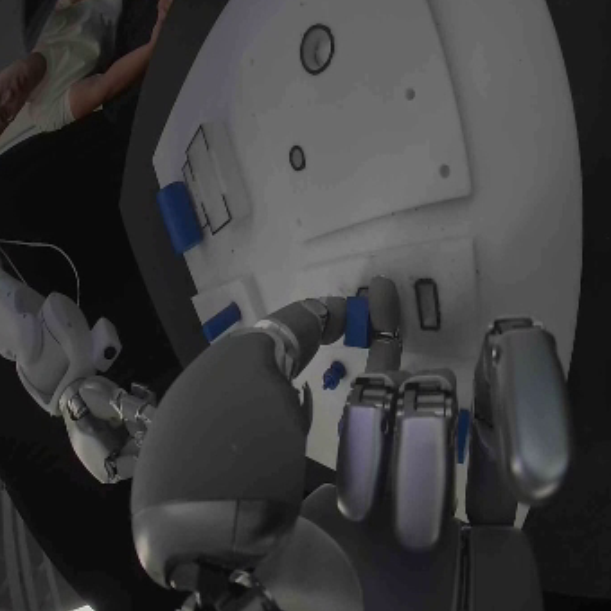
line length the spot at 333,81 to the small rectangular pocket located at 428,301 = 0.10 m
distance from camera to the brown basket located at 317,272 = Brown basket not visible
